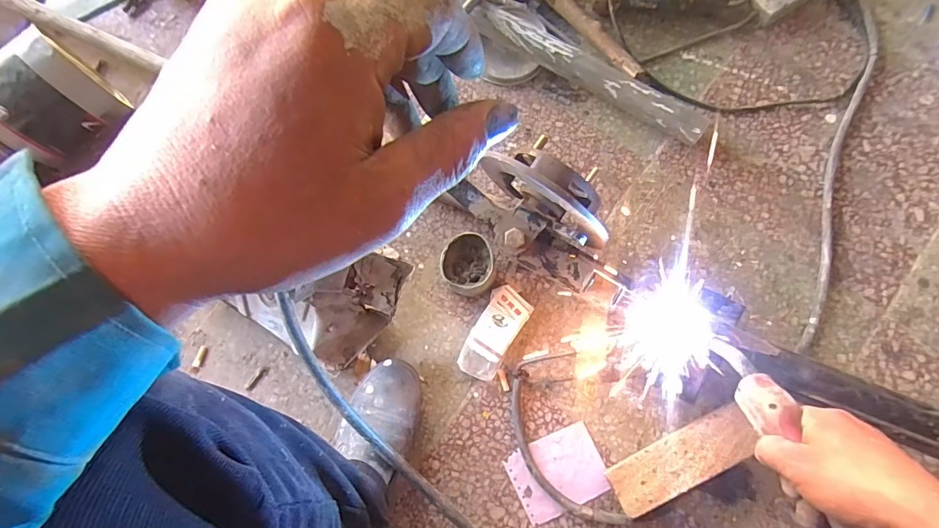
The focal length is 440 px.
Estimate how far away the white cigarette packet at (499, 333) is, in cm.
65.5
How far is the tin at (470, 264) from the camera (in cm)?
66.5
